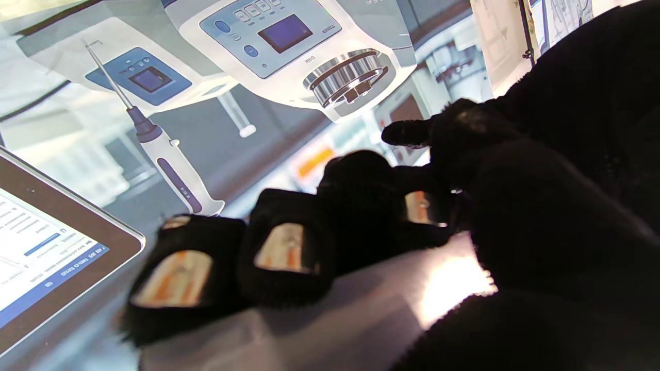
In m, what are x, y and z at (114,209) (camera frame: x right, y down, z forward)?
(-0.369, 0.041, 0.482)

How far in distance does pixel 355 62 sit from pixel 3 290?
86.4cm

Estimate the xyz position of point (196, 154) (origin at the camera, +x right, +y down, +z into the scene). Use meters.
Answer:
(-0.258, -0.063, 0.549)

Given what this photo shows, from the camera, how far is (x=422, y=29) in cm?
104.4

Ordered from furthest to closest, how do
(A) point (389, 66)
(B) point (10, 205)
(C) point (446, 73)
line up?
(C) point (446, 73) > (A) point (389, 66) > (B) point (10, 205)

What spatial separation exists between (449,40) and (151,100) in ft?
3.464

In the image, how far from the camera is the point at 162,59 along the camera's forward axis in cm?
52.0

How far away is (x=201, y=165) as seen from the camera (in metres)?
0.554

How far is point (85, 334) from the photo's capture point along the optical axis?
468mm

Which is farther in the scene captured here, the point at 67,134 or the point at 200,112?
the point at 200,112

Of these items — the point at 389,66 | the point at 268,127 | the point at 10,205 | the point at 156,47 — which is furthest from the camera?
the point at 389,66

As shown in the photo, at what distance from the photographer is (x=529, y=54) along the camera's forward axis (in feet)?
4.403

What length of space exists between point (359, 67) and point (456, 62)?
1.736 ft

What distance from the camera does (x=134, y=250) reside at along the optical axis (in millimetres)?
498

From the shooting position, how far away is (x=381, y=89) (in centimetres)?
88.1

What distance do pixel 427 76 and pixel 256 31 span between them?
0.696 meters

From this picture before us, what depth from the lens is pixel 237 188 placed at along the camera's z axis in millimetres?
593

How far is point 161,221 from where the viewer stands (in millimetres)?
521

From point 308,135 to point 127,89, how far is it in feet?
1.221

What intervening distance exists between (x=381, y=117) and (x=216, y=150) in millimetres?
515

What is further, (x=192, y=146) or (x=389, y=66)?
(x=389, y=66)

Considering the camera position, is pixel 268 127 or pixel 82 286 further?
pixel 268 127

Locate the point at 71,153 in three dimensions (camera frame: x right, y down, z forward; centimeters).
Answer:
(-41.4, -5.3, 44.9)
